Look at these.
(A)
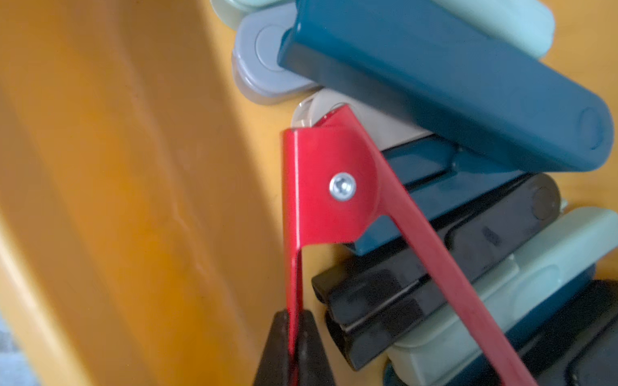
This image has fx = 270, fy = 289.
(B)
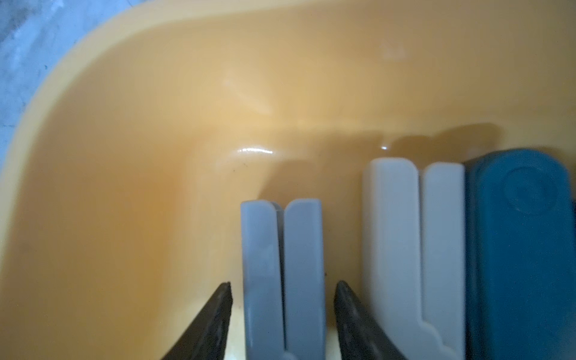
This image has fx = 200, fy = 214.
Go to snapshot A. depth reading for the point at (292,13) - 4.1 in
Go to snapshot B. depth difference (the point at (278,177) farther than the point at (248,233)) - 0.9 in
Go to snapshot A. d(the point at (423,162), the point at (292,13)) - 3.3 in
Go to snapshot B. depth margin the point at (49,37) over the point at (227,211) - 1.6 in
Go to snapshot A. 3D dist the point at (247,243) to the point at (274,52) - 3.2 in
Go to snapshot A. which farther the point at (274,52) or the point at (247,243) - The point at (247,243)
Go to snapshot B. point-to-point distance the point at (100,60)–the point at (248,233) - 2.8 in
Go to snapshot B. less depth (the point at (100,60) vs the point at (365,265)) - The point at (100,60)
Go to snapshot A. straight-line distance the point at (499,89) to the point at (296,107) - 3.3 in
